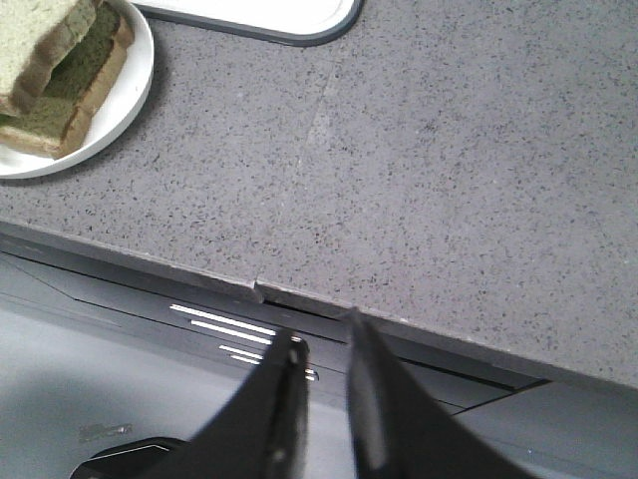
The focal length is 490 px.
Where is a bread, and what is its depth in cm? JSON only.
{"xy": [54, 130], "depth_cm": 34.3}
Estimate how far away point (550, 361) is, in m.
0.28
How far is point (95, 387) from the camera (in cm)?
117.2
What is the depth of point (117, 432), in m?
1.13
